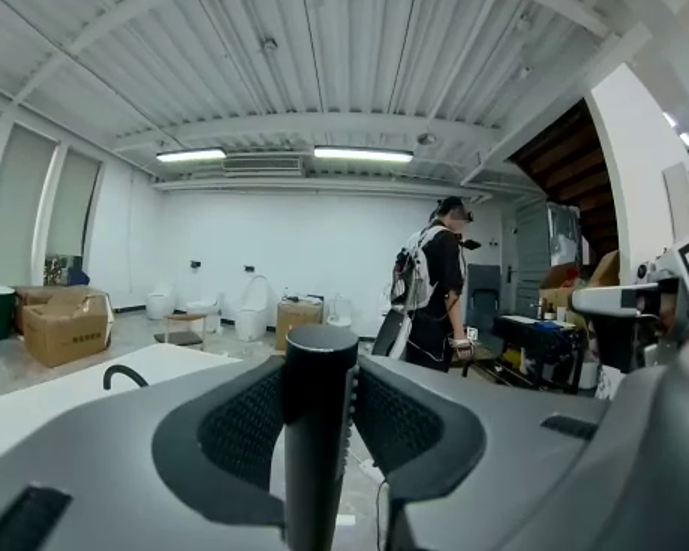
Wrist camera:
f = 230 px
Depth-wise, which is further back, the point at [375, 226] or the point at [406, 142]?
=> point at [375, 226]
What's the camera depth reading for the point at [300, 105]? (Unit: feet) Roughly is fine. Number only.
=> 7
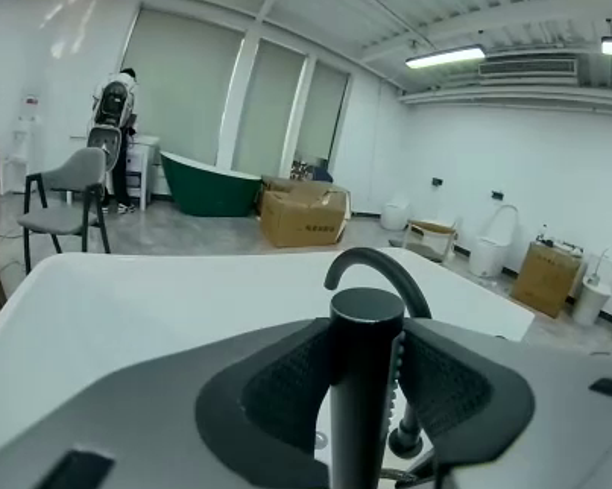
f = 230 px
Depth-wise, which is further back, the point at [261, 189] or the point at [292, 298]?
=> point at [261, 189]
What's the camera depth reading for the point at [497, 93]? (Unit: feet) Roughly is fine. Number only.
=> 7
